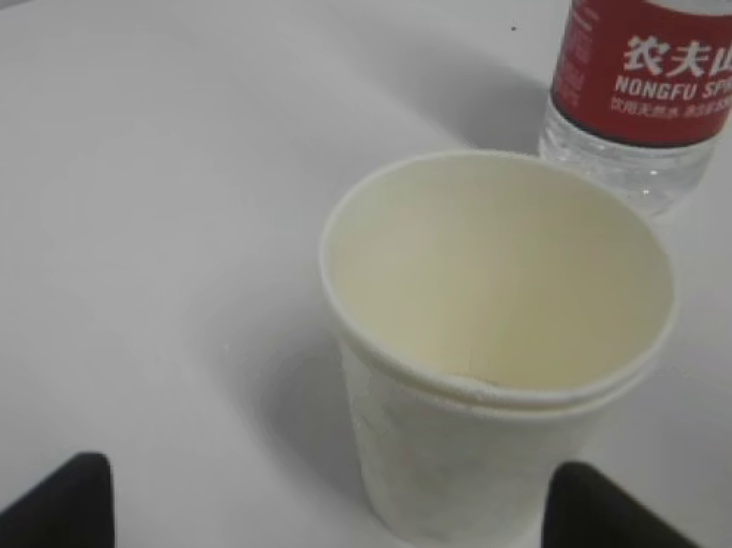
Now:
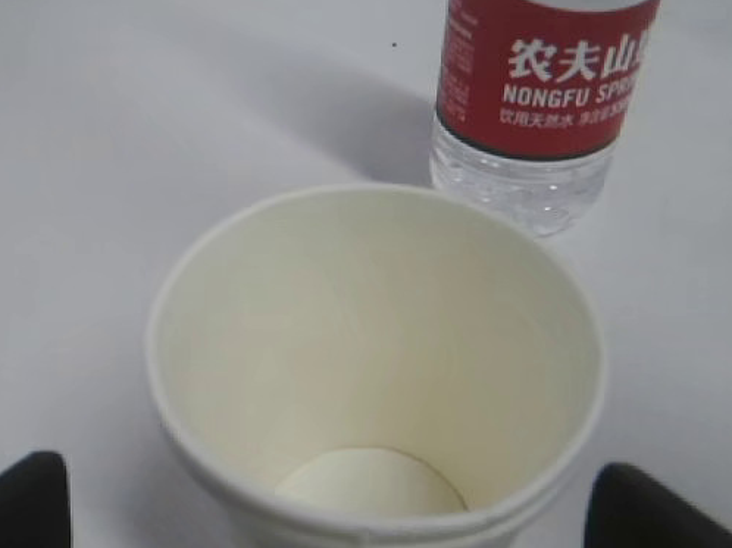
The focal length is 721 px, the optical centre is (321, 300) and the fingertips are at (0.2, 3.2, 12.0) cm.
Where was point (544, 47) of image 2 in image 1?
[658, 44]
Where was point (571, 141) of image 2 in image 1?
[675, 131]
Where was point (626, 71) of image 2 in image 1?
out of view
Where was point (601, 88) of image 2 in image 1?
[709, 85]
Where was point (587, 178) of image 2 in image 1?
[687, 167]
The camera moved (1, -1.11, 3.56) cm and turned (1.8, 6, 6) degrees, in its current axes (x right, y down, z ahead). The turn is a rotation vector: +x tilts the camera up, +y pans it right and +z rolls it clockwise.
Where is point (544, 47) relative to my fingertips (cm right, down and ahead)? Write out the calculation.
In image 1: (658, 44)
Lens distortion: small
With the camera's turn undone = (658, 44) rotated by (-1.8, -6, -6) degrees = (542, 51)
Parallax in y = 51 - 47 = 4 px, too small to triangulate
Depth ≈ 20.6 cm
Right of the camera = (x - centre x) * depth / focal length = (544 - 321) * 20.6 / 721 = 6.4 cm
Down from the camera = (y - centre y) * depth / focal length = (47 - 300) * 20.6 / 721 = -7.2 cm
Offset = (right, down, depth) - fingertips = (6.4, -7.2, 20.6) - (0.2, 3.2, 12.0) = (6.2, -10.4, 8.6) cm
Would the fingertips close on that exact spot? no
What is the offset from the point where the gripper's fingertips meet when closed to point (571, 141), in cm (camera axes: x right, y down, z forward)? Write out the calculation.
In image 1: (675, 131)
Lens distortion: small, but the point shifts too little to triangulate reliably
Depth ≈ 22.6 cm
Right of the camera ≈ 7.7 cm
Down from the camera ≈ -4.9 cm
Offset = (right, down, depth) - fingertips = (7.7, -4.9, 22.6) - (0.2, 3.2, 12.0) = (7.5, -8.1, 10.6) cm
Would the fingertips close on that exact spot? no
